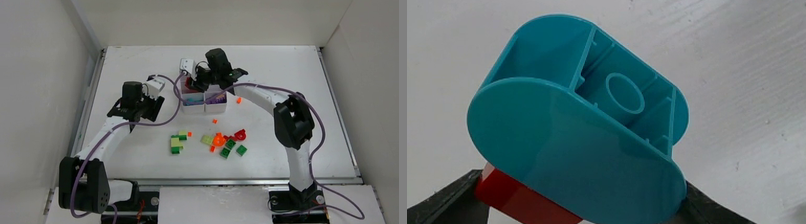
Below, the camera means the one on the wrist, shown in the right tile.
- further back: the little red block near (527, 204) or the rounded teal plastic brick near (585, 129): little red block
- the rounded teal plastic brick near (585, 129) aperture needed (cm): 5.9
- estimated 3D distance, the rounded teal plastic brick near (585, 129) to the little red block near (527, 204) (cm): 4.2
